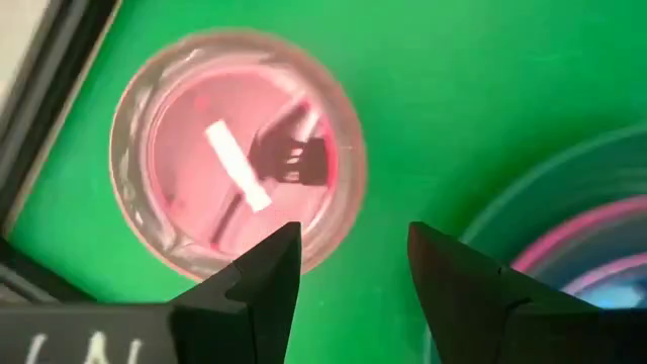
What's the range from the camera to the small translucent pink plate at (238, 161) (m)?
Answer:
0.204 m
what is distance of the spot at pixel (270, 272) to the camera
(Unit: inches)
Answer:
2.8 in
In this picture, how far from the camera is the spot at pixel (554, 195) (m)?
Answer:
0.169 m
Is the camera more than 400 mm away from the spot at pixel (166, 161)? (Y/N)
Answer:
N
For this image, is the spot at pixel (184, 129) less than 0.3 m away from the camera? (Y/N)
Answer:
Y
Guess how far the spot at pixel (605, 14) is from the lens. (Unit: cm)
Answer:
17.4 cm
